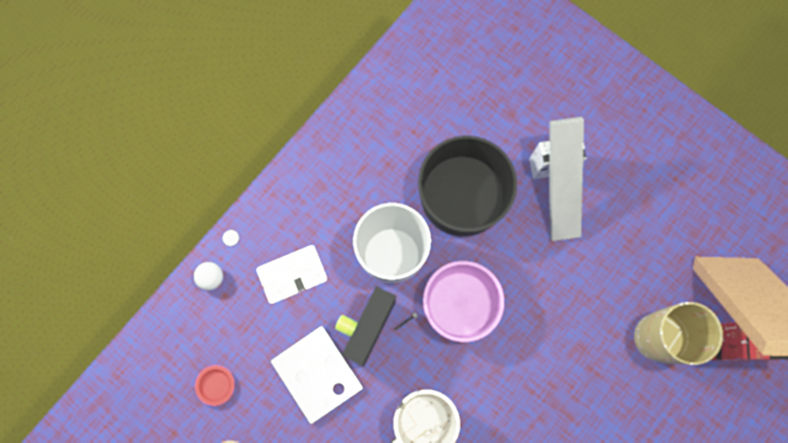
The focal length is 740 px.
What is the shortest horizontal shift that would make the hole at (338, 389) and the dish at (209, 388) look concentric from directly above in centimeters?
16.9
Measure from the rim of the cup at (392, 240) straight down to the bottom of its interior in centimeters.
12.0
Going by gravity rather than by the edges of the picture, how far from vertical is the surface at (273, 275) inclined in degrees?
90
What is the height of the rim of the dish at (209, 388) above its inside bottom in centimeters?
0.8
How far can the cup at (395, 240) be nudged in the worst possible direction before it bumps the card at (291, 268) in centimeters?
5.9
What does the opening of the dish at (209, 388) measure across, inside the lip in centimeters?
4.3
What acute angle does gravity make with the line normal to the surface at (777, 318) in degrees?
56
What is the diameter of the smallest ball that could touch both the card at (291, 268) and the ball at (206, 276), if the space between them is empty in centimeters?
4.8
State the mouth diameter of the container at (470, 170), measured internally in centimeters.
12.6
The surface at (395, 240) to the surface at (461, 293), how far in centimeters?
11.9
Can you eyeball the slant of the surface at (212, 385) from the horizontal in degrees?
0
